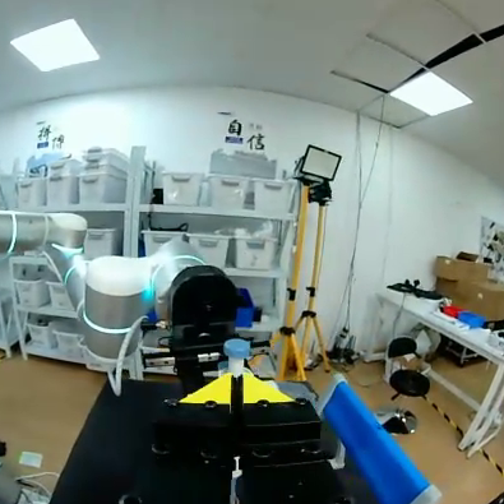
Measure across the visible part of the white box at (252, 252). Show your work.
Real span ≈ 27.5 cm
Endpoints: (235, 251), (274, 255)
Span in pixels = sqrt((274 - 235)^2 + (255 - 251)^2) = 39 px
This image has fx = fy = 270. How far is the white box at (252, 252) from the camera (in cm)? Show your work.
Distance from the camera = focal length * real span / span in pixels = 270 * 27.5 / 39 = 190.4 cm
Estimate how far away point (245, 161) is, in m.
2.274
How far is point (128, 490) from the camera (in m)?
0.385
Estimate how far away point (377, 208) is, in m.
2.506
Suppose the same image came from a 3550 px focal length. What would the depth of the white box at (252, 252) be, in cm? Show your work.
Distance from the camera = focal length * real span / span in pixels = 3550 * 27.5 / 39 = 2503.2 cm
